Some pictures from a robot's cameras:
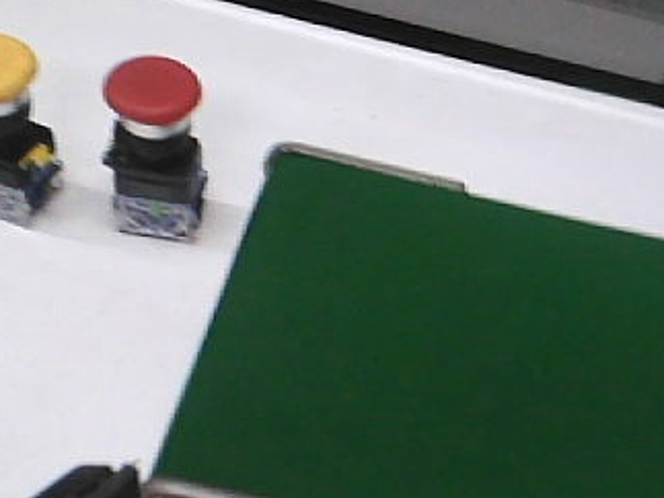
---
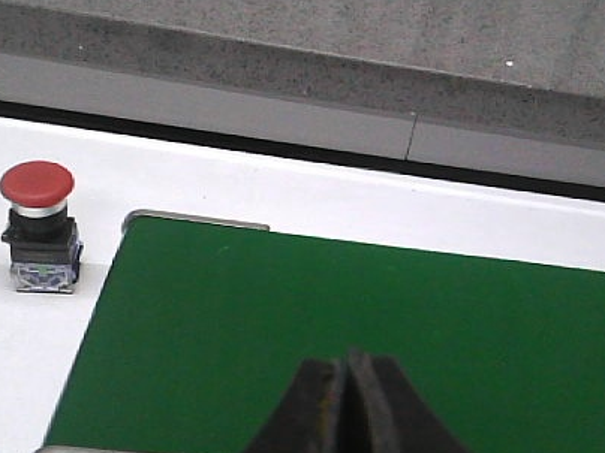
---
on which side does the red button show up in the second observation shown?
left
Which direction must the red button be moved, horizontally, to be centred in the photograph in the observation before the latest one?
right
